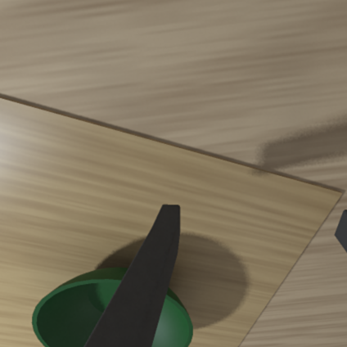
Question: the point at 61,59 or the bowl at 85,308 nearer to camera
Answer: the point at 61,59

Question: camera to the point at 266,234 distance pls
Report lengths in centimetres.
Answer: I'd estimate 16.4 cm.

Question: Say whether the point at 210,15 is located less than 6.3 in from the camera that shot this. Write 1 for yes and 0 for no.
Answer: 1

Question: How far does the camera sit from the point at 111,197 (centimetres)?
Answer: Estimated at 15.7 cm.

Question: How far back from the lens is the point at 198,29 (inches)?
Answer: Its depth is about 4.4 in.

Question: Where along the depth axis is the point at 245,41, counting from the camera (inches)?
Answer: That's 4.4 in.

